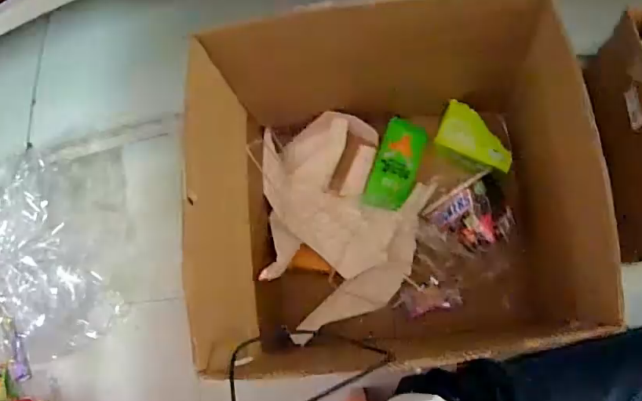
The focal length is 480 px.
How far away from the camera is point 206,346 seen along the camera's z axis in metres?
0.554

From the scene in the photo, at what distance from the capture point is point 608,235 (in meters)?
0.482

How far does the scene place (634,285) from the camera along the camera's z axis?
819mm

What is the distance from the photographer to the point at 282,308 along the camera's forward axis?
890mm

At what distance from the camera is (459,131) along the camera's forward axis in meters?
0.879

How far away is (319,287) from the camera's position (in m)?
0.894

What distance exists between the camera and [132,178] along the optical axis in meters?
1.115

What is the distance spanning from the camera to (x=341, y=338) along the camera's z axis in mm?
876
